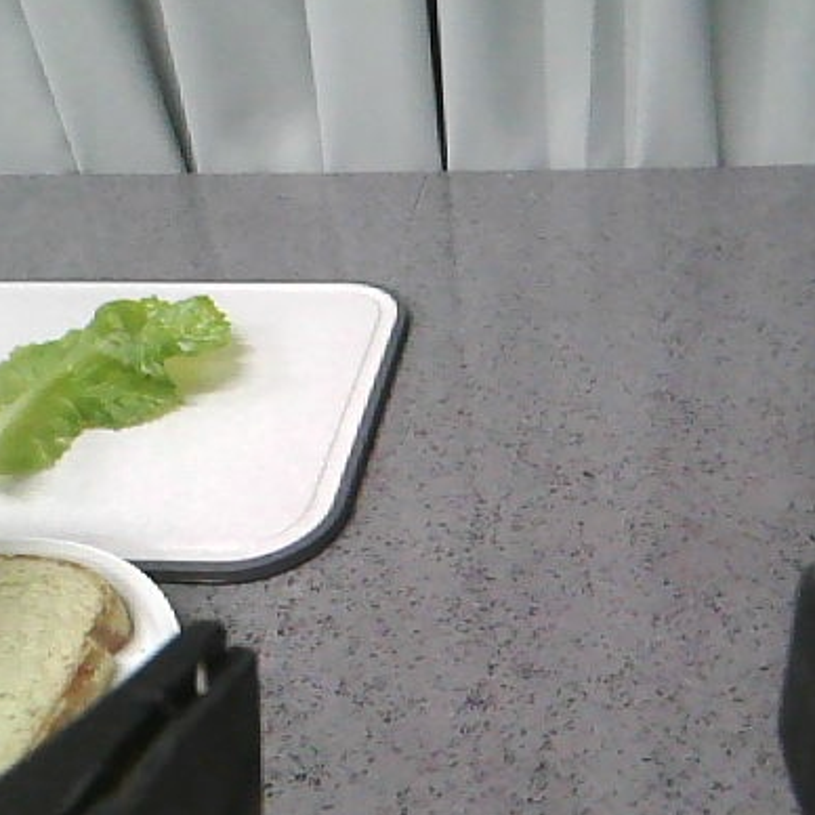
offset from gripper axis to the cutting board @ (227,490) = 12.4 cm left / 12.7 cm down.
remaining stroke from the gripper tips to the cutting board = 32.0 cm.
